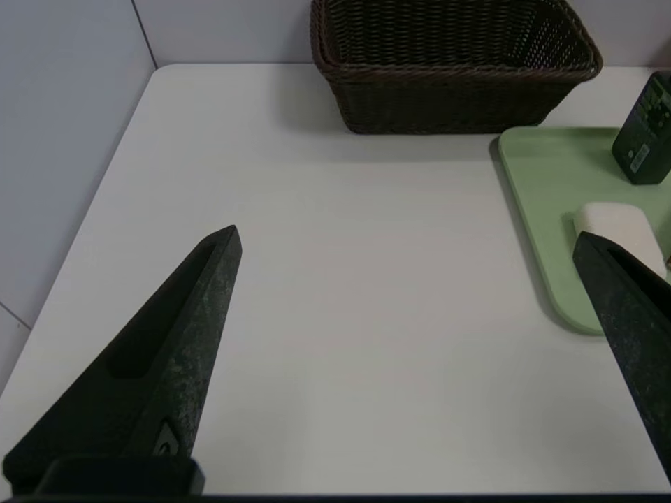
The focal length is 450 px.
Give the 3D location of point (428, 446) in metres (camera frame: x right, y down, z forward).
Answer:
(0.064, 0.133, 0.303)

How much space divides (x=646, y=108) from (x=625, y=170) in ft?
0.21

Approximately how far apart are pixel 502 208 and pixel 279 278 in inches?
9.04

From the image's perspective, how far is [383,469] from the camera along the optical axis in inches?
11.65

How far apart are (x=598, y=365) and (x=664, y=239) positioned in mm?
164

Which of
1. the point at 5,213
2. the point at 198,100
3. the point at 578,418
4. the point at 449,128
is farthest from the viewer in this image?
the point at 198,100

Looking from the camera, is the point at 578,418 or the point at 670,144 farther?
the point at 670,144

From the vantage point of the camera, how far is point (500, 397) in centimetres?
32.0

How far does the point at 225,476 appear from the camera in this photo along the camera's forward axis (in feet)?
0.98

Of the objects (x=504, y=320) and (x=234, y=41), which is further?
(x=234, y=41)

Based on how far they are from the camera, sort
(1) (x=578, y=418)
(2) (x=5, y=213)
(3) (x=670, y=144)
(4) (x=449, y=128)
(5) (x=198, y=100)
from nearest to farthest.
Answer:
1. (1) (x=578, y=418)
2. (2) (x=5, y=213)
3. (3) (x=670, y=144)
4. (4) (x=449, y=128)
5. (5) (x=198, y=100)

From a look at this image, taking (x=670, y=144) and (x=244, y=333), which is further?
(x=670, y=144)

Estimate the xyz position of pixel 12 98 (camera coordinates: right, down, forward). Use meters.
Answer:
(-0.246, -0.117, 0.364)

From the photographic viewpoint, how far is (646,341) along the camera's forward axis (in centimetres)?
8.7

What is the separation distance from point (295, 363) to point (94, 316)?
17.3 cm

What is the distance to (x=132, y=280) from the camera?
40.4 cm

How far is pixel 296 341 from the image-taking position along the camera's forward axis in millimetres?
359

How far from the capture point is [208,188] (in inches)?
18.63

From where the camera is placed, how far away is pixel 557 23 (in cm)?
50.3

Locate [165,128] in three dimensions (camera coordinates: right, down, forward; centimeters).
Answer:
(-19.6, -14.3, 54.0)

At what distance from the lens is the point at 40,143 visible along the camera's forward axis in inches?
15.63

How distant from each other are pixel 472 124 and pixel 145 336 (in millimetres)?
487

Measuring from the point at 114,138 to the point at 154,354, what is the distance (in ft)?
1.68
